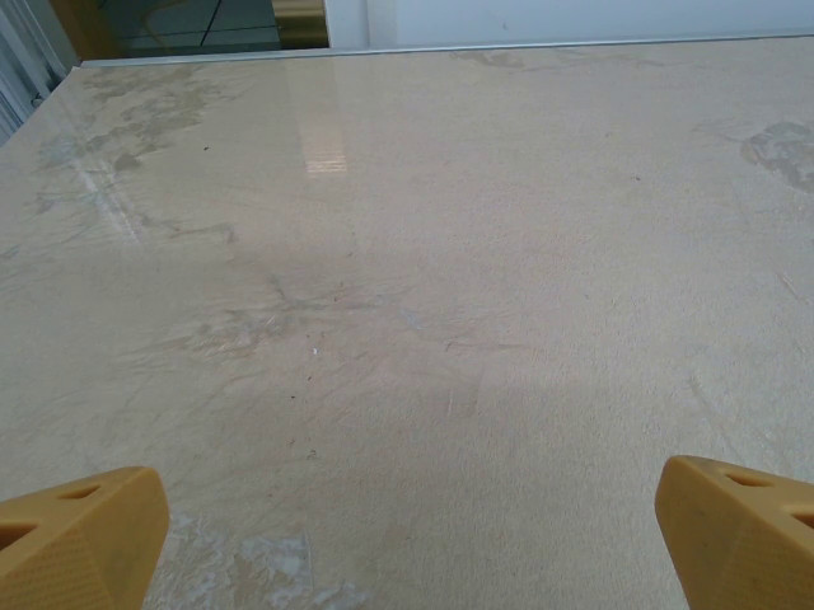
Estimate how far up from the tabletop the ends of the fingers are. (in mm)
72
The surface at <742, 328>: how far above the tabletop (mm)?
0
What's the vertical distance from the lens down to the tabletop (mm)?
166
